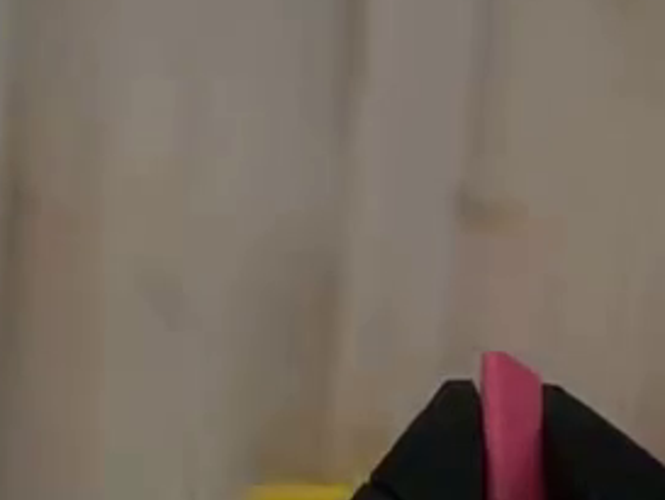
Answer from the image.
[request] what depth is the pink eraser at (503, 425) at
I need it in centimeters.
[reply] The pink eraser at (503, 425) sits about 8.9 cm away.
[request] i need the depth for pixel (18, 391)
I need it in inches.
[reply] About 13.2 in from the camera.
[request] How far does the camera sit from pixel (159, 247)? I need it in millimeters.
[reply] Roughly 340 mm from the viewpoint.
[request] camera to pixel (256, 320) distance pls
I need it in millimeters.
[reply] Roughly 342 mm from the viewpoint.
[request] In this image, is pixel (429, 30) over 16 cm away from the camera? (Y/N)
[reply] Y
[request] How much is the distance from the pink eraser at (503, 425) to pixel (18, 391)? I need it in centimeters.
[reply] About 28.8 cm apart.
